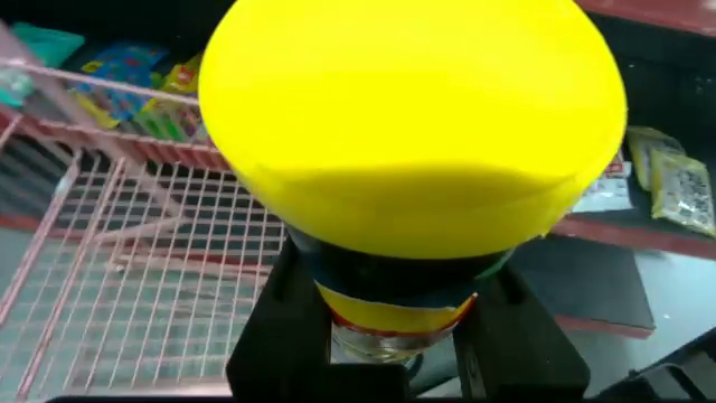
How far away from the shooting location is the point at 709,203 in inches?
30.35

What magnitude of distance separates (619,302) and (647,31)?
769 millimetres

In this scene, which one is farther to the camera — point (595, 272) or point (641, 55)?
point (595, 272)

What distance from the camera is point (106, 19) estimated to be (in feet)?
2.432

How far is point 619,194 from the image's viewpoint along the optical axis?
2.413 ft

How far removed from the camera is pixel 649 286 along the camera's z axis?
124.9 cm

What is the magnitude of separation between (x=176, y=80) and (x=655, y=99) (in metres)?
1.039

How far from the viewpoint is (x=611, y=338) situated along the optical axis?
1.121 metres

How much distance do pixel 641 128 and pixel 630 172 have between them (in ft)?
0.567

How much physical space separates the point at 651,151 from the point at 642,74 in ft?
0.567

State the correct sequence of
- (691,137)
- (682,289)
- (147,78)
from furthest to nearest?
(682,289), (691,137), (147,78)

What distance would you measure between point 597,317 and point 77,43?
1.456m

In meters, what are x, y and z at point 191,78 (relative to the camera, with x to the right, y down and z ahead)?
(-0.324, -0.256, 0.705)

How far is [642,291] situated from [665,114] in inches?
22.16

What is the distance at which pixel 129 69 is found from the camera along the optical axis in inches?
28.23

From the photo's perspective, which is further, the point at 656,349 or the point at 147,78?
the point at 656,349

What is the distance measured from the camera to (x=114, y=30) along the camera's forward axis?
76.2 cm

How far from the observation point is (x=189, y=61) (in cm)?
74.9

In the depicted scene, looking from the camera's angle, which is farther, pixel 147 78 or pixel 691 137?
pixel 691 137

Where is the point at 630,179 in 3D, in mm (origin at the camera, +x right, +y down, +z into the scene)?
(595, -66, 787)

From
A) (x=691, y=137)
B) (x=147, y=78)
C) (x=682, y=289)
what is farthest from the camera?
(x=682, y=289)

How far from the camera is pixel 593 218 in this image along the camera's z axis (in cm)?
71.8

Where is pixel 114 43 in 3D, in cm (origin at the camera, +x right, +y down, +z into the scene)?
(-50.8, -34.9, 75.2)
